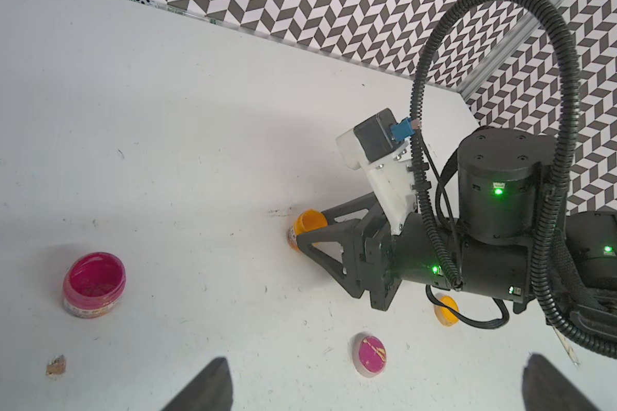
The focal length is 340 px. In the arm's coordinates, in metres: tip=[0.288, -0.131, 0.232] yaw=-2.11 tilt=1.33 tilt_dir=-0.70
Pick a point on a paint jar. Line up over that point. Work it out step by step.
Paint jar: pixel (93, 282)
Going straight down, the gripper lands: below the image
Error right in the image ≈ -0.092 m
Error up in the image ≈ 0.094 m
Image right, in the arm's axes = (cos(yaw), sin(yaw)) = (cos(-2.11), sin(-2.11)) = (-0.513, -0.858)
Image up, in the arm's axes = (-sin(yaw), cos(yaw)) = (0.858, -0.513)
Move = error right * image right + error up * image up = -0.092 * (-0.513, -0.858) + 0.094 * (0.858, -0.513) = (0.128, 0.031) m
Goal = tip + move = (0.288, -0.131) + (0.128, 0.031) = (0.416, -0.100) m
Distance to move = sqrt(0.128^2 + 0.031^2) = 0.132 m
Already lined up (within 0.02 m)? 0.132 >= 0.02, so no
